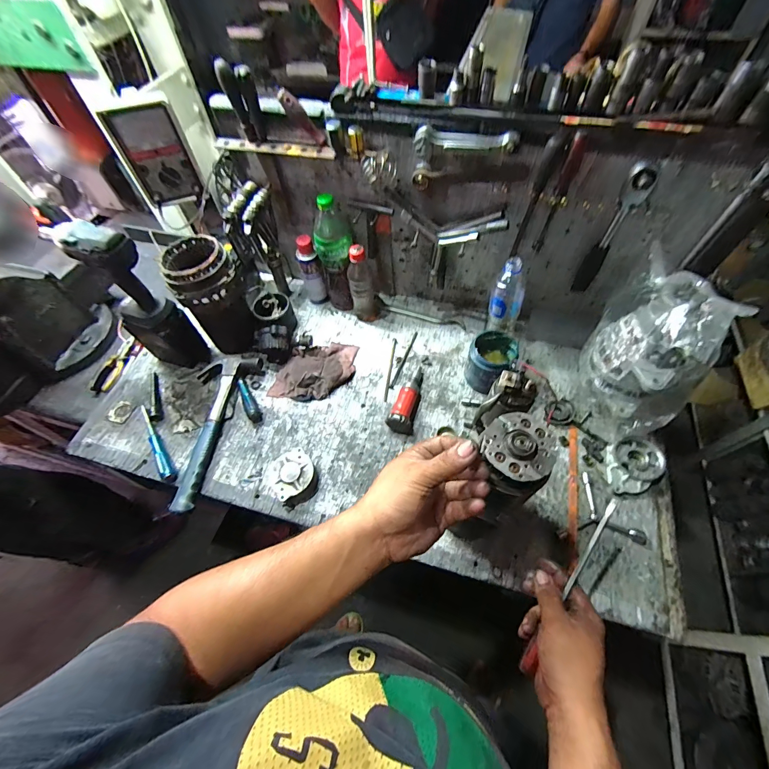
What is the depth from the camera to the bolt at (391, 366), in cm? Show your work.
Opposite edges: (395, 338), (385, 402)
Actual size across the line of sight ≈ 14.4 cm
Size in the image = √((395 - 385)² + (402 - 338)²) = 65 px
Focal length ≈ 360 px
Distance = focal length · actual size / size in the image = 360 · 14.4 / 65 = 79.8 cm
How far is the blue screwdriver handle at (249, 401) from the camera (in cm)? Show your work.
Opposite edges: (237, 380), (259, 423)
Actual size across the line of sight ≈ 10.1 cm
Size in the image = √((259 - 237)² + (423 - 380)²) = 48 px
Distance = focal length · actual size / size in the image = 360 · 10.1 / 48 = 75.8 cm
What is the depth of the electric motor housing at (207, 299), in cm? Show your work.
Opposite edges: (168, 246), (253, 346)
Actual size across the line of sight ≈ 28.1 cm
Size in the image = √((253 - 168)² + (346 - 246)²) = 131 px
Distance = focal length · actual size / size in the image = 360 · 28.1 / 131 = 77.2 cm
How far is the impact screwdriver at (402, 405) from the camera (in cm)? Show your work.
Opposite edges: (419, 366), (403, 435)
Actual size across the line of sight ≈ 14.3 cm
Size in the image = √((419 - 403)² + (435 - 366)²) = 71 px
Distance = focal length · actual size / size in the image = 360 · 14.3 / 71 = 72.5 cm
